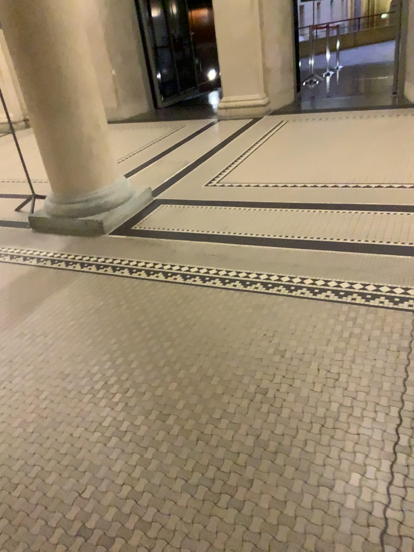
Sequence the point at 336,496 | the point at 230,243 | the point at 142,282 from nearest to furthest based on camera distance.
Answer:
the point at 336,496 < the point at 142,282 < the point at 230,243

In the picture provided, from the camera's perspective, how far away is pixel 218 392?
1.81 metres

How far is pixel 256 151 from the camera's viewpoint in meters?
4.72

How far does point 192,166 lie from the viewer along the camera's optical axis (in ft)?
14.8

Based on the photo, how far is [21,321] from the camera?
8.07 feet

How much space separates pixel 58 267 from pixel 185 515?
1.99 meters

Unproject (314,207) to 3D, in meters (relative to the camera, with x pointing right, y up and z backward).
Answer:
(0.77, 0.45, -3.26)

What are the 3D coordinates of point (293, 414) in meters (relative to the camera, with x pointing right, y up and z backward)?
(0.31, -0.52, -1.66)

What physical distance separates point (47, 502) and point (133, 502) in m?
0.29

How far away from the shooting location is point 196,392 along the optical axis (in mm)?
1823

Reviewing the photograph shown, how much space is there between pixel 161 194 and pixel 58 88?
1157 millimetres

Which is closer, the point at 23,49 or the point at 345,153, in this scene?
the point at 23,49

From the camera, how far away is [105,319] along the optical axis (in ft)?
7.77

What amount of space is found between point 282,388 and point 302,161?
289 centimetres

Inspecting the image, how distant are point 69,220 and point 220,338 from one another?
6.29 feet

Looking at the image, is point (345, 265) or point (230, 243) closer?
point (345, 265)

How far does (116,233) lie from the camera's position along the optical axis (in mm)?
3367

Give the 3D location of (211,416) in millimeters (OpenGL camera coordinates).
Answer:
(20, -541, -1704)

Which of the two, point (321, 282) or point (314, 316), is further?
point (321, 282)

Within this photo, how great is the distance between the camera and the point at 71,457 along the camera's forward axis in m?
1.62

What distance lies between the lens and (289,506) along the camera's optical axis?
4.44ft

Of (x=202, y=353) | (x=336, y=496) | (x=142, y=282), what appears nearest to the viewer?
(x=336, y=496)

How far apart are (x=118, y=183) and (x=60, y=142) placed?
0.54 m
